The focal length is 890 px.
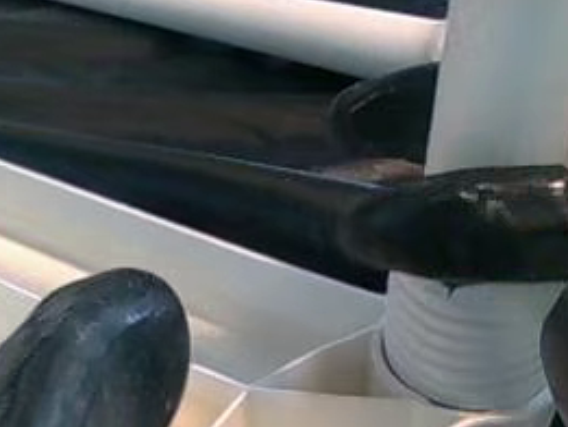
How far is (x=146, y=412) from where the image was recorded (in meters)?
0.087

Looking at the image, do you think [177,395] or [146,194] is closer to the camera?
[177,395]

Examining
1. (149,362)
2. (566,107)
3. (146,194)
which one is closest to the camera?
(149,362)

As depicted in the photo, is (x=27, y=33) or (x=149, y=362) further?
(x=27, y=33)

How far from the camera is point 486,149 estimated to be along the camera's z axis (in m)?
0.205

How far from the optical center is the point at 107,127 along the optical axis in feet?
1.400

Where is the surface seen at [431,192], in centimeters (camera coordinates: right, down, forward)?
(3.4, -0.5, 20.4)

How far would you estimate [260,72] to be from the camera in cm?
48.2

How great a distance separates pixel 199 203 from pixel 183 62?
16.7cm

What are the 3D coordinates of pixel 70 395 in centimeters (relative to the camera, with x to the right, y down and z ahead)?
(-1.7, 1.5, 7.2)

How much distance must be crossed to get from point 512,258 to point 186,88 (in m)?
0.296

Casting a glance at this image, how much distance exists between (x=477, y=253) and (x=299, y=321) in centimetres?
9.4

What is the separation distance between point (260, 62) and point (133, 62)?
0.228 ft

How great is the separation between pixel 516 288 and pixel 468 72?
56 mm

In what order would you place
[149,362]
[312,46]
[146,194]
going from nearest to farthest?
[149,362], [146,194], [312,46]

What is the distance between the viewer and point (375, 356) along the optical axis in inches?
10.07

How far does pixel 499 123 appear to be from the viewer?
201 millimetres

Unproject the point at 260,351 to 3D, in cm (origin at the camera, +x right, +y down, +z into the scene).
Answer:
(-0.8, 4.5, 29.0)

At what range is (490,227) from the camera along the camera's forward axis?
19.9 cm

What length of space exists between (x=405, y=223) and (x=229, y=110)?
251 millimetres

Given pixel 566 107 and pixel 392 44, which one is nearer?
pixel 566 107

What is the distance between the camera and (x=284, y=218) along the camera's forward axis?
0.335 meters

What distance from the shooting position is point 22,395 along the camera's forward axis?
70 millimetres
